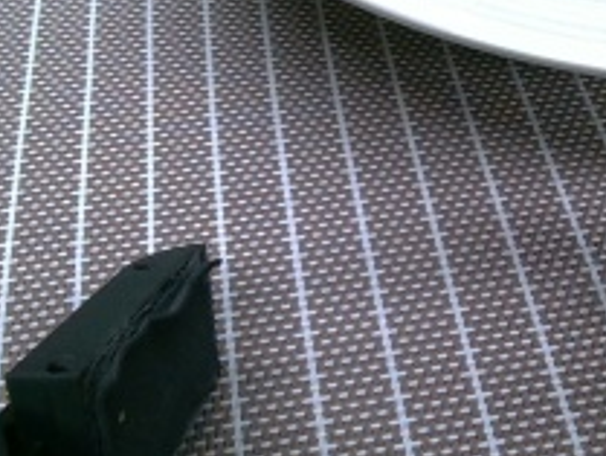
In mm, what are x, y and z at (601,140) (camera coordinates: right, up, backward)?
(59, 17, -118)

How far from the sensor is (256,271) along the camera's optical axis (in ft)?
0.369

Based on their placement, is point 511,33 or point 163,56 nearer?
point 511,33

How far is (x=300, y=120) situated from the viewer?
0.425 ft

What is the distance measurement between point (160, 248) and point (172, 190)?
12 millimetres

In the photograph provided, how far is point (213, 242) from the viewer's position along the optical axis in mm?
117

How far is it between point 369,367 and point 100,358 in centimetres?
4.7

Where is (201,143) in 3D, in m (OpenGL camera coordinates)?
(-0.019, 0.016, -0.129)

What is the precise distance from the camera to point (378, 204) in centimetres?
11.7

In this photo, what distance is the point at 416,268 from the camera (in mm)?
109

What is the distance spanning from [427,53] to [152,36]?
0.199ft

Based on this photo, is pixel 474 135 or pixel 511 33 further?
pixel 474 135

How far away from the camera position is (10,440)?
0.215ft

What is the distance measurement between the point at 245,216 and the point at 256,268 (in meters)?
0.011

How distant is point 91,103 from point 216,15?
34 mm

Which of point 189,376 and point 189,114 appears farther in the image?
point 189,114

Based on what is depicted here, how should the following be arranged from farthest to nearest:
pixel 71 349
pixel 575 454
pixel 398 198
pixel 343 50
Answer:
pixel 343 50, pixel 398 198, pixel 575 454, pixel 71 349

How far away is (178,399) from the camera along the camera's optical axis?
0.081 meters

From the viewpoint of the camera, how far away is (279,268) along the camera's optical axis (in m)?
0.112

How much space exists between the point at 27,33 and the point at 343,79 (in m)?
0.072

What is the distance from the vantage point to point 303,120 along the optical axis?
0.425 ft

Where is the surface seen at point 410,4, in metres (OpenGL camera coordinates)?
(0.016, 0.032, -0.092)

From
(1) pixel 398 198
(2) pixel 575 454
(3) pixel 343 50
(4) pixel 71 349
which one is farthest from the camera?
(3) pixel 343 50
